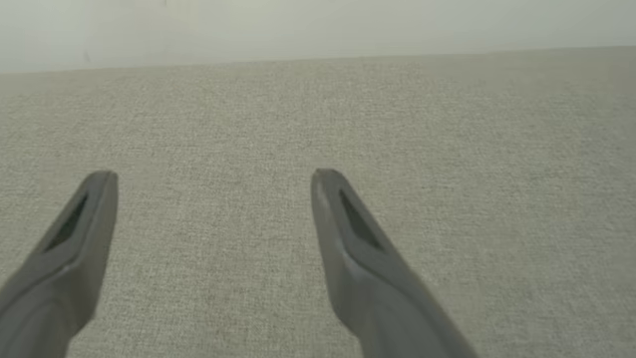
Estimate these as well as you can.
which one closer to camera, point (129, 154) or point (515, 9)?

point (129, 154)

does point (74, 97) sit further than 10 inches away from the lens

Yep.

Can you estimate how far point (110, 63) is from point (129, 154)? Use inches.

12.9

Identify the one closer to the camera: point (110, 63) or point (593, 116).

point (593, 116)

What is the Euclidean distance between point (74, 97) and point (310, 344)? Use inches.

10.2

Quick one: point (587, 152) or point (310, 344), which is farther out from the camera?

point (587, 152)

